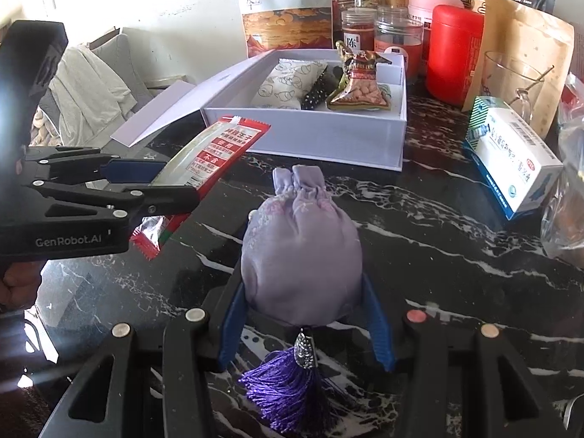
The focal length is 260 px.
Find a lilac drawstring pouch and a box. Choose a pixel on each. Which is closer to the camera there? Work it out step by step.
Lilac drawstring pouch: pixel (302, 254), depth ≈ 9.9 cm
Box: pixel (516, 162), depth ≈ 18.0 cm
Depths: 9.9 < 18.0
Answer: lilac drawstring pouch
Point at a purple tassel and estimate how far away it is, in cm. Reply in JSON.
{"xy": [288, 387], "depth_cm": 10.8}
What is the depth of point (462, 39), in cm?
26.4
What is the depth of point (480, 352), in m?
0.054
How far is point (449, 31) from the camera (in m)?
0.270
